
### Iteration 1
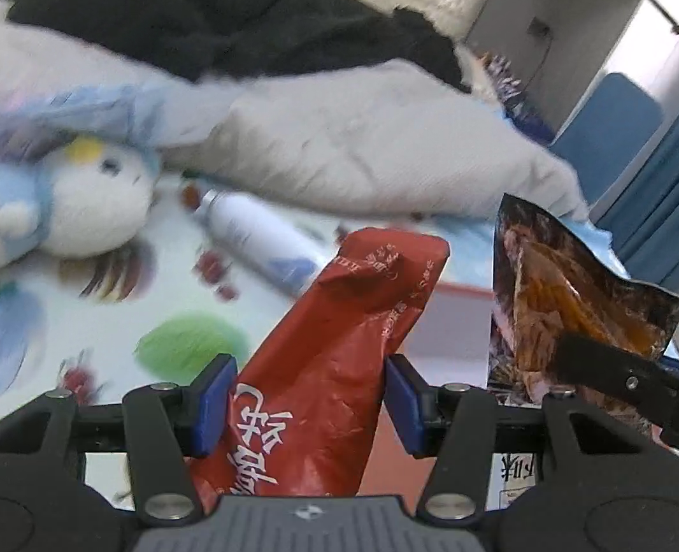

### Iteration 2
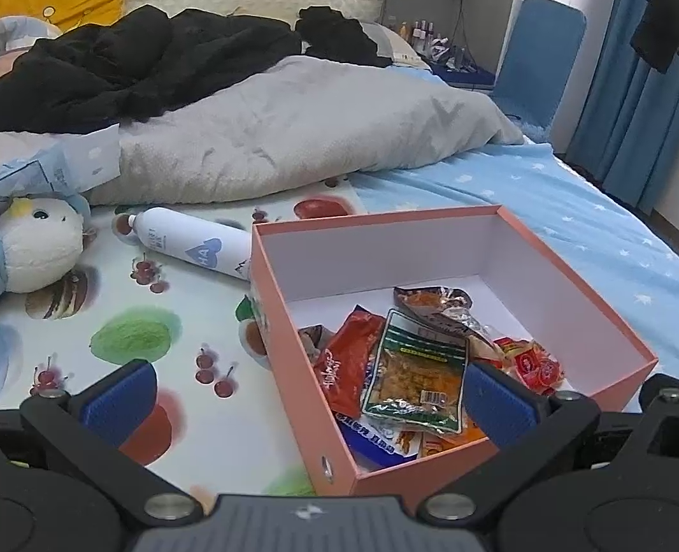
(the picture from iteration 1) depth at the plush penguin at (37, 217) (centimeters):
35.5
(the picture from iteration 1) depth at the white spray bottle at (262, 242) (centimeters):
50.7
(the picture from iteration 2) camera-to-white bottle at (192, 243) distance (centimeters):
58.0
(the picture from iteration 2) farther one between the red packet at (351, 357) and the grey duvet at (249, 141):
grey duvet
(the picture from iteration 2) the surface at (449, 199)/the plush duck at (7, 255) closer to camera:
plush duck at (7, 255)
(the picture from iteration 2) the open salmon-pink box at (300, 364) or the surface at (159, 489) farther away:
open salmon-pink box at (300, 364)
